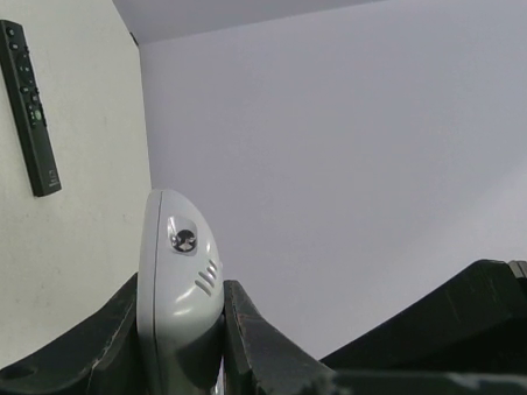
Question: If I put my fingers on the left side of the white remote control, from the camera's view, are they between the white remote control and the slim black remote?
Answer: yes

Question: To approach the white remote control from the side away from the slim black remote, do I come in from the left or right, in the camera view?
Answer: right

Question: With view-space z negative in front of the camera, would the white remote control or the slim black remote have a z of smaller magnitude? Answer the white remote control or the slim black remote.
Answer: the white remote control

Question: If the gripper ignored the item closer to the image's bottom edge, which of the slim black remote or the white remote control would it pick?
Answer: the slim black remote

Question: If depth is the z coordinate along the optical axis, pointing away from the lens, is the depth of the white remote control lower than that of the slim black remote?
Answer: yes

